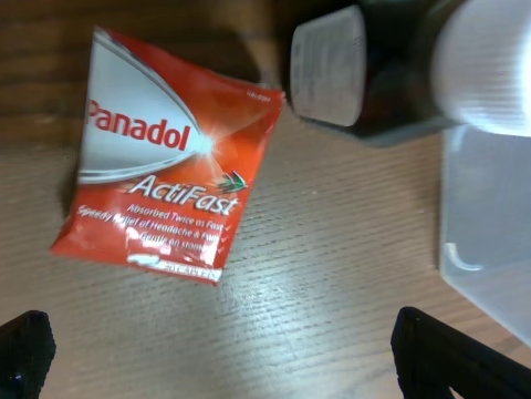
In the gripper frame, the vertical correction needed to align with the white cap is 6.8 cm up.
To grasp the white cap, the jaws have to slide right.
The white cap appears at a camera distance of 6.6 cm.
